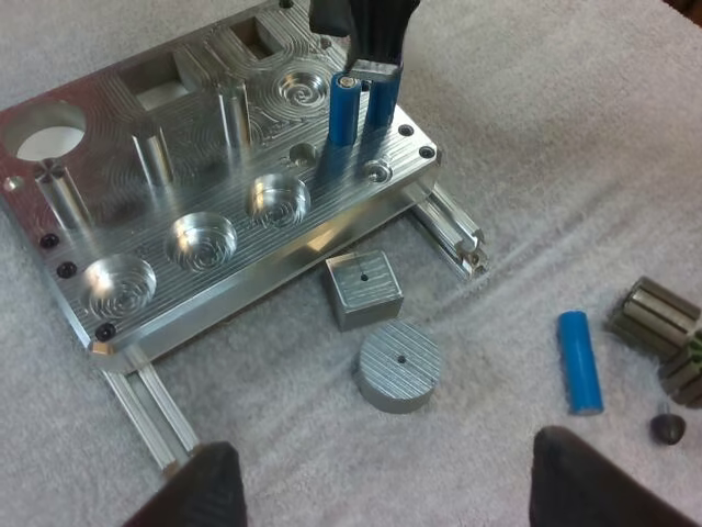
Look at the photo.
Q: What's the z-distance of point (647, 164) from the camera? (in millimeters) Roughly is fine. Use a full sentence.
A: The picture puts point (647, 164) at a depth of 519mm.
Q: For this image, determine the depth of point (542, 179). (in millimeters) Roughly is fine. Use a full sentence.
A: The depth of point (542, 179) is 505mm.
Q: Determine whether point (139, 29) is located at a distance greater than 200mm from the camera. Answer yes or no.
A: Yes
Q: Along the camera's optical axis, how much farther is point (294, 352) than point (67, 183)? (in millimeters) Roughly is fine. Use a full sentence.
A: Compared with point (67, 183), point (294, 352) is farther from the lens by 65mm.
Q: Could you estimate how far point (473, 186) is from the camera? (in millimeters) Roughly is fine. Use a full sentence.
A: Point (473, 186) appears at a camera distance of 497mm.
Q: Estimate how far from the lens point (328, 499) is. (in millimeters) Roughly is fine. Use a full sentence.
A: Looking through the camera, point (328, 499) is about 379mm away.
